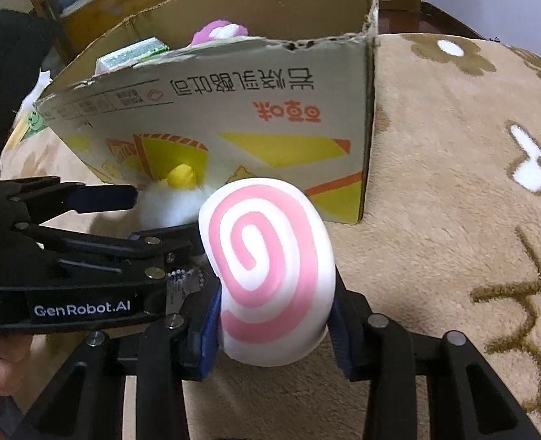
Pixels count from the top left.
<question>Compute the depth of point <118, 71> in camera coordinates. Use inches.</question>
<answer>3.4 in</answer>
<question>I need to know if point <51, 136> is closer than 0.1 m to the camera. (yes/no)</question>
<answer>No</answer>
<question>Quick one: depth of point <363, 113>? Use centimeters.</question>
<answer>8.1 cm</answer>
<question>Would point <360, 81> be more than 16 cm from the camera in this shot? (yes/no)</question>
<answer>No</answer>
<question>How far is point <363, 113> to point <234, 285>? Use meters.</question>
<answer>0.075 m</answer>
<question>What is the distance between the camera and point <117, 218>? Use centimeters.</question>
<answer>19.8 cm</answer>
